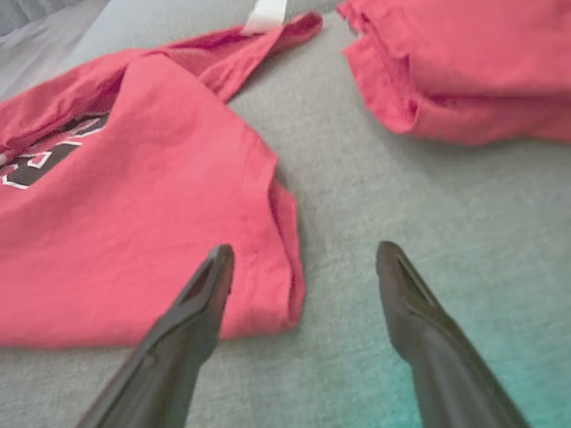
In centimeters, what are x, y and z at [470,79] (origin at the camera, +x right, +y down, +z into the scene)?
(7.0, -5.1, 13.2)

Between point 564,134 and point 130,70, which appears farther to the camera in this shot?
point 130,70

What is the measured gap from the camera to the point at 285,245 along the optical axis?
5.24 inches

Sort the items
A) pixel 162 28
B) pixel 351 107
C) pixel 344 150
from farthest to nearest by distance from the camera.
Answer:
1. pixel 162 28
2. pixel 351 107
3. pixel 344 150

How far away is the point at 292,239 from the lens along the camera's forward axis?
0.444 ft

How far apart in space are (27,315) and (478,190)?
18.5cm

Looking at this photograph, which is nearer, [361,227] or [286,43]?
[361,227]

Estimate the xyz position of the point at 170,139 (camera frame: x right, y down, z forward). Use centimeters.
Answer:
(-5.9, -3.8, 18.6)

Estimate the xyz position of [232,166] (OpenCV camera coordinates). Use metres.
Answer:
(-0.024, -0.021, 0.161)

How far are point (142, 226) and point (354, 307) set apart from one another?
0.323ft

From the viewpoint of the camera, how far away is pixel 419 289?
8.6cm

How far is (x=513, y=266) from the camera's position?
113 millimetres

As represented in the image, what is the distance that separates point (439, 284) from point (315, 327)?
44mm

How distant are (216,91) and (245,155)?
0.318ft

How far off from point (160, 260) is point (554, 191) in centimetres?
15.5

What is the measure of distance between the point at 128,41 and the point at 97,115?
1.063 feet

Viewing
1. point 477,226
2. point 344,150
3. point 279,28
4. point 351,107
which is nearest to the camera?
point 477,226

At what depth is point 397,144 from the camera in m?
0.165

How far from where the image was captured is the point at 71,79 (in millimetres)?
265

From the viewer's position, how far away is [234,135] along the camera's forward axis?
17.2cm

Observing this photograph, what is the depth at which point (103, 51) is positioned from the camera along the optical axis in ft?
1.699

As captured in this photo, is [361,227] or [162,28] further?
[162,28]

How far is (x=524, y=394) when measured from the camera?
0.297 feet
